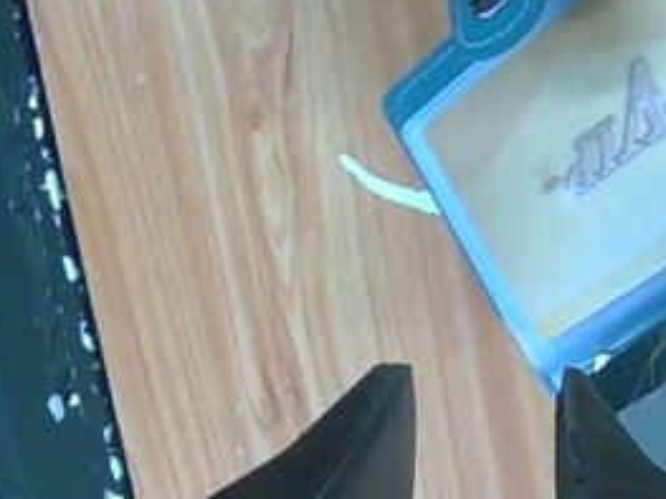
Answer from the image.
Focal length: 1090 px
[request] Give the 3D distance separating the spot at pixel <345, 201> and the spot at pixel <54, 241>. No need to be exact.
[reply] 0.11 m
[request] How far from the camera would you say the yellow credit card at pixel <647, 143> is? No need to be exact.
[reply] 0.20 m
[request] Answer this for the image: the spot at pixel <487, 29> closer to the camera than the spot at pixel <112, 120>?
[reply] Yes
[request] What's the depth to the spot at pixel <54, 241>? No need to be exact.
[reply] 0.33 m
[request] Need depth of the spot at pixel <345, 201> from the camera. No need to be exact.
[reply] 0.26 m
